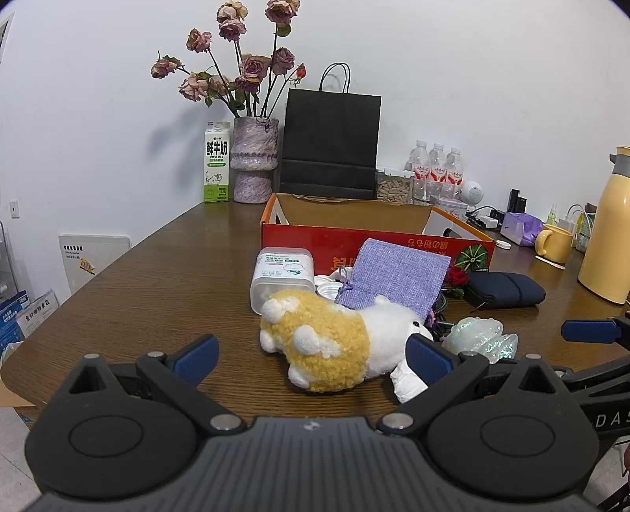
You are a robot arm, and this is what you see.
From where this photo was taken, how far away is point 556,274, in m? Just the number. 0.472
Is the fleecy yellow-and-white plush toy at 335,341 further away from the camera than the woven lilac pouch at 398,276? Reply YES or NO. NO
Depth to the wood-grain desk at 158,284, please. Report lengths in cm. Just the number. 33.7
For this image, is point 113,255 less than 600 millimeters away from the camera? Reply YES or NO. NO
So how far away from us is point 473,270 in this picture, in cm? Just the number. 38.0
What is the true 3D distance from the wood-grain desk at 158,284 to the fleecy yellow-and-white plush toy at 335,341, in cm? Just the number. 26.3
